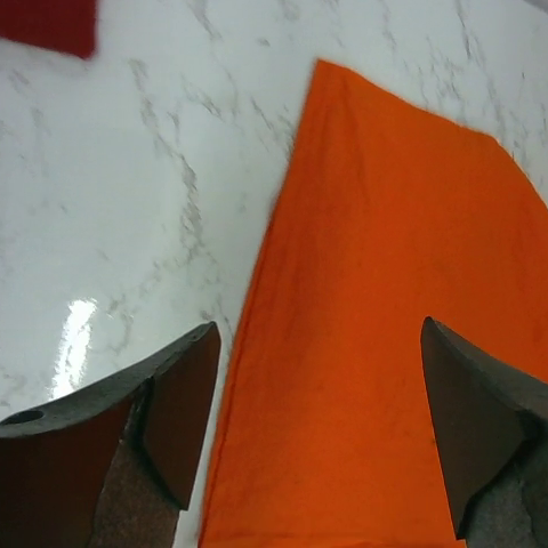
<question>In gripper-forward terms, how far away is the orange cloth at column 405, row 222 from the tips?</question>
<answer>Approximately 24.0 cm</answer>
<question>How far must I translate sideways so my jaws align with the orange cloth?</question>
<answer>Right 8.4 cm</answer>
